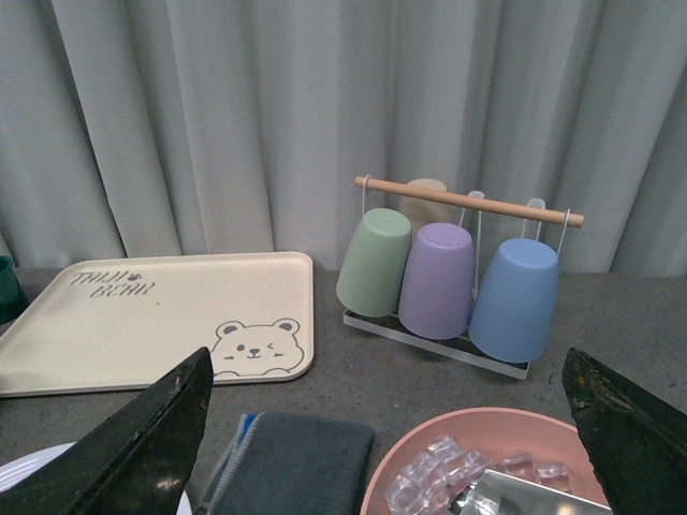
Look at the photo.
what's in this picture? a grey tabletop with a cream bear tray, a rack of pastel cups, a folded dark cloth and a pink bowl of clear ice-like cubes, seen between two dark gripper fingers.
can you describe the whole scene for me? a dark grey table stands in front of pale grey curtains, with a cream tray showing a bear face on the left and a rack holding upside-down pastel cups on the right. closer to the camera there's a folded dark cloth, part of a white round item, and a pink bowl with clear cubes and a shiny metal object in it. two black gripper fingers poke in from the sides.
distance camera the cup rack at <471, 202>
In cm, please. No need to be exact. 48 cm
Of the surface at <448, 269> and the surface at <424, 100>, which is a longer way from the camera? the surface at <424, 100>
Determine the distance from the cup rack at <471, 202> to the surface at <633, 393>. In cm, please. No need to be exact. 42 cm
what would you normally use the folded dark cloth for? wiping or drying things
